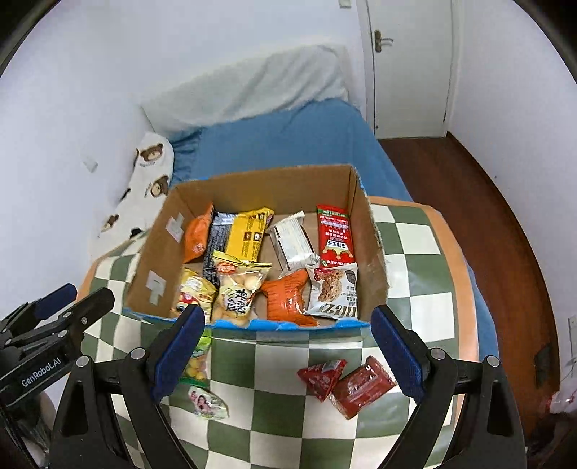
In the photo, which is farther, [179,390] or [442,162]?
[442,162]

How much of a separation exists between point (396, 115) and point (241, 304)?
1.981 metres

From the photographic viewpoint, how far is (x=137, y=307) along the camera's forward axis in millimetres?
271

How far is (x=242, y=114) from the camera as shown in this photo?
4.566 ft

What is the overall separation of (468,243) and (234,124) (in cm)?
175.3

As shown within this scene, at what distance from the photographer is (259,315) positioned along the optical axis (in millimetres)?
332

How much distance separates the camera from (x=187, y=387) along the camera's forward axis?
0.289 meters

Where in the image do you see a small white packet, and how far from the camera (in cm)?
(207,402), 26.9 cm

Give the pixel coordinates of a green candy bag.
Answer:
[196, 364]

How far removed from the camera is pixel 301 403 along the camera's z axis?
0.263 meters

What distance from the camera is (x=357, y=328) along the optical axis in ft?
0.726

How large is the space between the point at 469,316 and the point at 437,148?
6.381 feet

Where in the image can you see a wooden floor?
[487, 202]

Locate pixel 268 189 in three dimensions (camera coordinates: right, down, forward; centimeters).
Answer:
(-3.2, -9.6, 38.6)

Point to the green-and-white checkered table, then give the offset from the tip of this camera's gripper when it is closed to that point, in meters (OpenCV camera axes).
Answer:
(414, 252), offset (0.221, -0.022, 0.214)

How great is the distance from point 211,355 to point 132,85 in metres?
1.869

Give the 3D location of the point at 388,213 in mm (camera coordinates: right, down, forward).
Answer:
(205, -61, 413)

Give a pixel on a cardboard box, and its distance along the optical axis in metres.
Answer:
(375, 252), 0.261 metres

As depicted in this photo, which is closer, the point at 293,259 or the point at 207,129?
the point at 293,259

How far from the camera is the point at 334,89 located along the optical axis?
1285 millimetres

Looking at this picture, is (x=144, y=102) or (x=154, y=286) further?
(x=144, y=102)

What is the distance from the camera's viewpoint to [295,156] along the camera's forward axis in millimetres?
1049
